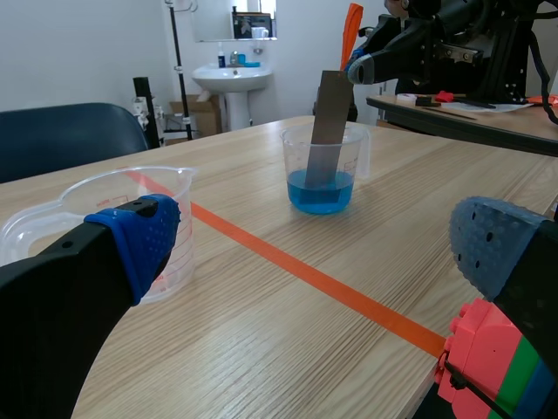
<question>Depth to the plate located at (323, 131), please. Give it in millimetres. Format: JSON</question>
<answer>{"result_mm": 392}</answer>
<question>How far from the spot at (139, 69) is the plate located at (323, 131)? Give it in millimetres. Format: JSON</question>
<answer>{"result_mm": 2047}</answer>
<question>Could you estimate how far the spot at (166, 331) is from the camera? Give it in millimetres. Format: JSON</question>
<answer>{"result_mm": 242}</answer>
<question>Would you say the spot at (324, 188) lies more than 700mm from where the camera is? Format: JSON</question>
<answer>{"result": false}</answer>
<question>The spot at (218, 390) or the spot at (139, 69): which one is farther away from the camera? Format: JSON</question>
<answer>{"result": "spot at (139, 69)"}</answer>
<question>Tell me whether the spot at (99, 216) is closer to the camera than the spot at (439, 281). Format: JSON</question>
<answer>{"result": true}</answer>
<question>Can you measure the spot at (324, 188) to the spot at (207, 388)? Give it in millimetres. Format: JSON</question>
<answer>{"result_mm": 244}</answer>
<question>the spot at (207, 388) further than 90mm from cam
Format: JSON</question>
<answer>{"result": true}</answer>
